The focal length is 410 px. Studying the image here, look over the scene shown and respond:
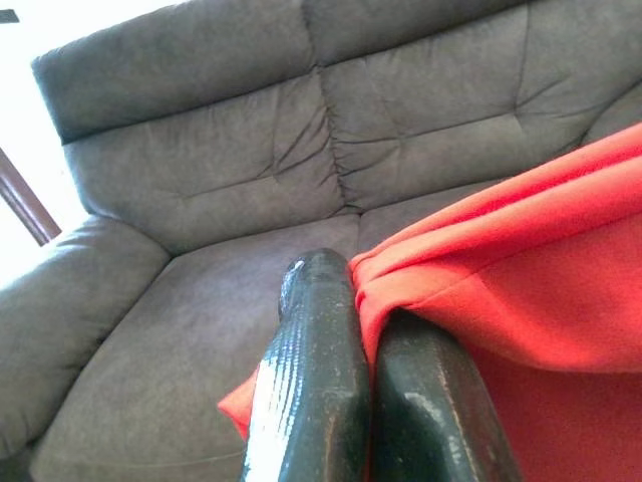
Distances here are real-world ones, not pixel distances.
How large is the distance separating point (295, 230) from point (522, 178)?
0.84 m

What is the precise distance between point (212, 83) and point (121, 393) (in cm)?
64.2

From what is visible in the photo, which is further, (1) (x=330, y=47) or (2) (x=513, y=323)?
(1) (x=330, y=47)

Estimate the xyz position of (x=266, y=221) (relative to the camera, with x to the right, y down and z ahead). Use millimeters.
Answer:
(-136, -40, 929)

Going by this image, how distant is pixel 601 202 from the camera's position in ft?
0.19

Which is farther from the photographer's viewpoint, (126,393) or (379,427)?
(126,393)

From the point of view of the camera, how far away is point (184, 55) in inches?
34.01

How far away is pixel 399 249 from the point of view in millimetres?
72

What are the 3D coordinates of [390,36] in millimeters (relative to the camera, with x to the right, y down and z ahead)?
(131, -412, 827)

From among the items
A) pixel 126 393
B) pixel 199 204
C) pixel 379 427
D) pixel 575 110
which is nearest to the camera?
pixel 379 427

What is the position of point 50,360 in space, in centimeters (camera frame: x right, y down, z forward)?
(-44.4, 19.7, 64.8)

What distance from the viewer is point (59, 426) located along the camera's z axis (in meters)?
0.61

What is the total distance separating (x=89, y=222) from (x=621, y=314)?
112.0 cm

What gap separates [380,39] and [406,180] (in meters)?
0.29

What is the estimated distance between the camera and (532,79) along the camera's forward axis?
2.625ft

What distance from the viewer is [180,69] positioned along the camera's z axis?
87.6 cm

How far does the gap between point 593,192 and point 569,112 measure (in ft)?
2.94

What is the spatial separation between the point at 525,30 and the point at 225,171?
0.68m

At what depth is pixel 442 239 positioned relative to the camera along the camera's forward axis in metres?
0.07

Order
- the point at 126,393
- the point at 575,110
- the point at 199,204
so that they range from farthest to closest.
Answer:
the point at 199,204 → the point at 575,110 → the point at 126,393

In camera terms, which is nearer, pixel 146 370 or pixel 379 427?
pixel 379 427

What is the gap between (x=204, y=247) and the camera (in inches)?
37.97

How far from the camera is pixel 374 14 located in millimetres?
806
